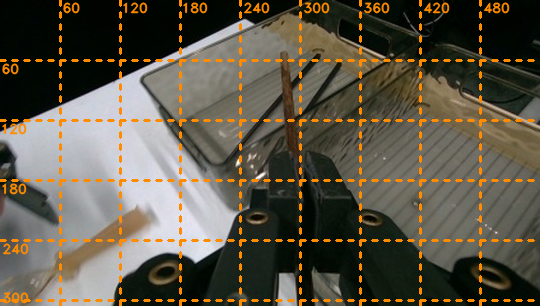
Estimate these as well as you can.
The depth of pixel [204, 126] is 33.7 centimeters.
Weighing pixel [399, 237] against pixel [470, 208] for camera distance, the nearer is pixel [399, 237].
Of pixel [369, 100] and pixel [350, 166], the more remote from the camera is pixel [350, 166].
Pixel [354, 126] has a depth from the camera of 25.2 centimeters.
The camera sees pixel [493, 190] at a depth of 25.2 centimeters.
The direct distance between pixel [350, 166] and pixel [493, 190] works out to 12.8 centimeters.
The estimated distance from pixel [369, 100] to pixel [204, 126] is 19.4 centimeters.
